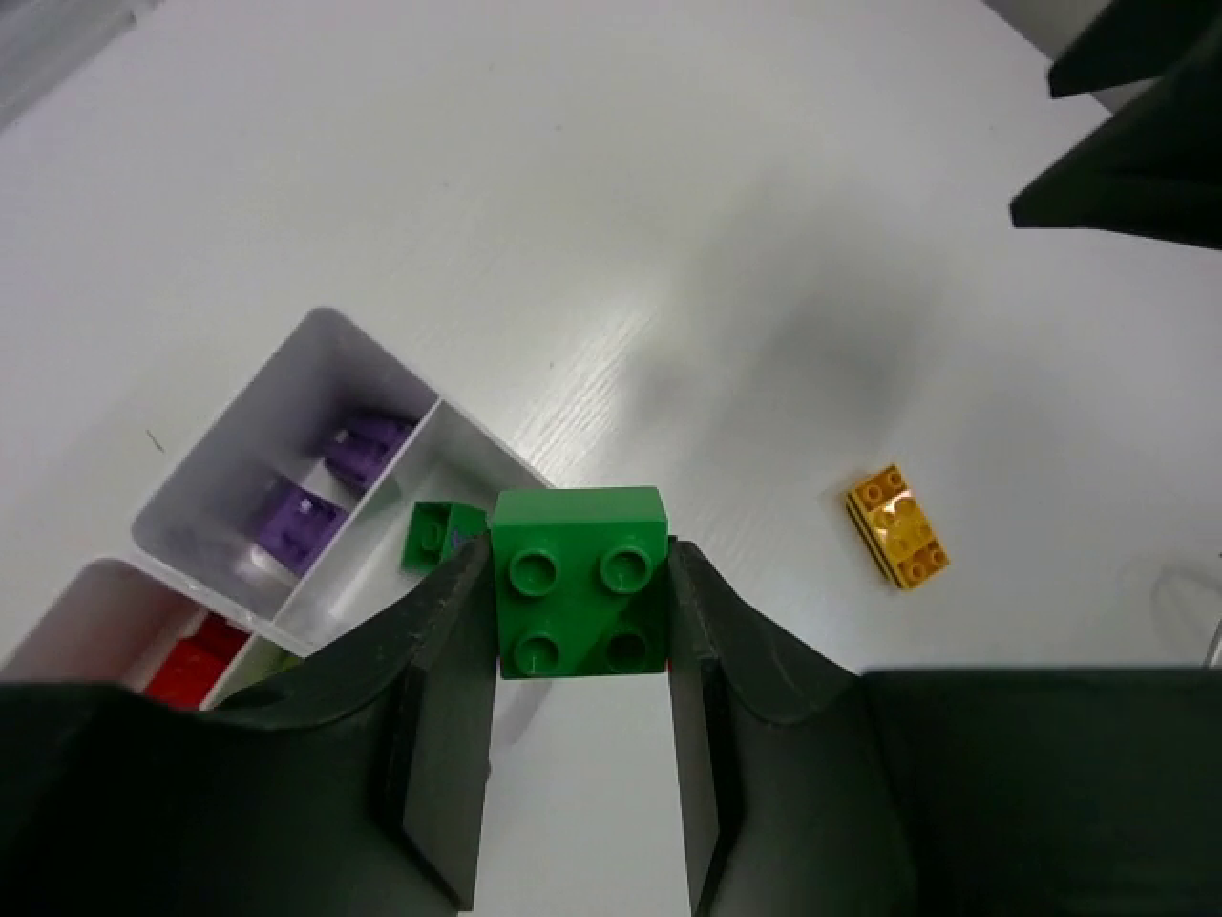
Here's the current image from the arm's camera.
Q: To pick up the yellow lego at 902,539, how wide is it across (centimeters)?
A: 3.4
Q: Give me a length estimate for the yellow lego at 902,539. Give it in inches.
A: 2.5
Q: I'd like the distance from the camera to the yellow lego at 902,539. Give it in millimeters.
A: 400
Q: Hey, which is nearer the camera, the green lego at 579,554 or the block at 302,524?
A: green lego
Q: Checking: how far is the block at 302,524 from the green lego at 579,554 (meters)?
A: 0.237
